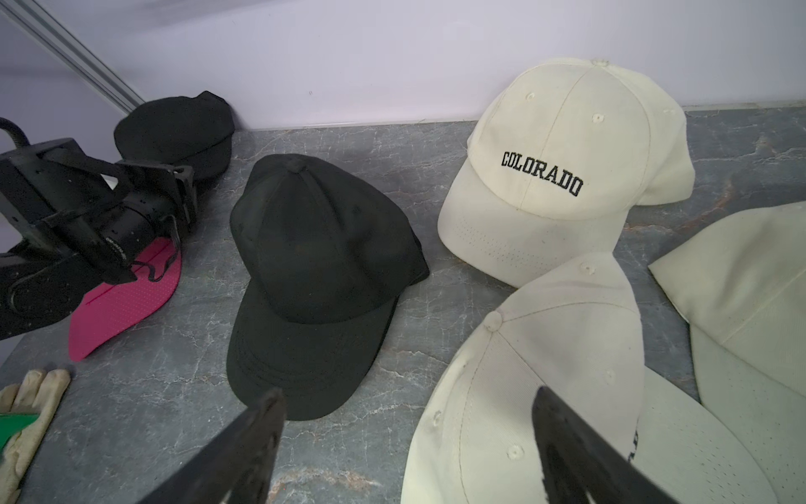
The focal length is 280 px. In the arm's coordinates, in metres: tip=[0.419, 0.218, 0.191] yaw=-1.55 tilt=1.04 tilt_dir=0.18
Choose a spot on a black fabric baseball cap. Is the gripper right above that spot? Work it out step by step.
Black fabric baseball cap: pixel (325, 240)
Where the gripper would land: (448, 419)
Offset right in the picture ≈ -0.090 m
Offset up in the picture ≈ 0.120 m
Picture right, in the arm's axes = (cos(yaw), sin(yaw)) = (cos(-1.55), sin(-1.55)) = (0.021, -1.000)
Picture up, in the arm's axes = (-sin(yaw), cos(yaw)) = (1.000, 0.021)
Move = offset right · picture right + offset up · picture up = -0.090 · (0.021, -1.000) + 0.120 · (1.000, 0.021) = (0.118, 0.093) m
New position = tip + move = (0.419, 0.218) + (0.118, 0.093) = (0.537, 0.311) m
Length of the move = √(0.118² + 0.093²) = 0.150 m
Lined up (within 0.02 m)? 0.150 ≥ 0.02, so no
